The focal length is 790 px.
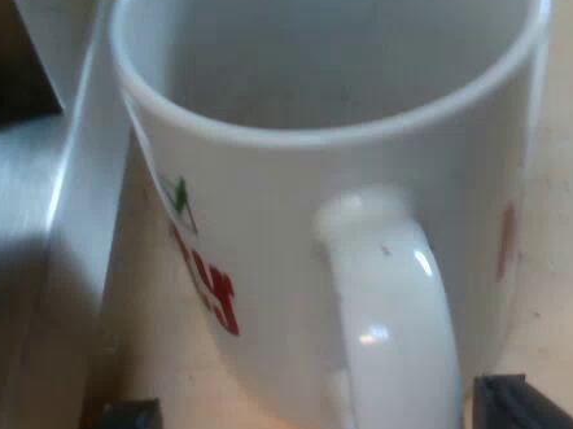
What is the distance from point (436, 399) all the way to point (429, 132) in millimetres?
43

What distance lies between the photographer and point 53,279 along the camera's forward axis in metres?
0.177

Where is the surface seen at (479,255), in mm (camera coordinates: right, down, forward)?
(39, 8, 160)

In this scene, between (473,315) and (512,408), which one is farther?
(473,315)

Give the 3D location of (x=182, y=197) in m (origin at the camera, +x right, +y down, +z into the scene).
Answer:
(-0.020, -0.003, 0.150)

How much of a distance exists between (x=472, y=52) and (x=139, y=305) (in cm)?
11.5

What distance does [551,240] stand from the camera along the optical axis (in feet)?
0.737

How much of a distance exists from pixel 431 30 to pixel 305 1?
3.1cm

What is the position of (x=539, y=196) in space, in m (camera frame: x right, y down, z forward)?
(0.076, -0.005, 0.237)

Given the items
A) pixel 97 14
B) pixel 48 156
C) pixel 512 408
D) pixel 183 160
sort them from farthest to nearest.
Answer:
pixel 97 14 → pixel 48 156 → pixel 183 160 → pixel 512 408

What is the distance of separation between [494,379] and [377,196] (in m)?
0.036

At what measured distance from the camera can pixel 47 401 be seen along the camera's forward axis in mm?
165

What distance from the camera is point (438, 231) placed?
145 millimetres

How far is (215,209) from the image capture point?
14.5 centimetres

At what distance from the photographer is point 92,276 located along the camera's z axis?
195 mm

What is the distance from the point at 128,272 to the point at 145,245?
0.036ft

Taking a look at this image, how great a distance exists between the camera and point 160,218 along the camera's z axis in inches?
9.81

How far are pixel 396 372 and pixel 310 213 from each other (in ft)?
0.110

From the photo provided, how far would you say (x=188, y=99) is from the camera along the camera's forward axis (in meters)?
0.177

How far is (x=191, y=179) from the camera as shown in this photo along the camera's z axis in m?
0.143

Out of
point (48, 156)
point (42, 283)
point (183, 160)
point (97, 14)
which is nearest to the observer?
point (183, 160)

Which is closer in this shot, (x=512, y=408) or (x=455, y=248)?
(x=512, y=408)

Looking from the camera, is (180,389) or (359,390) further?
(180,389)
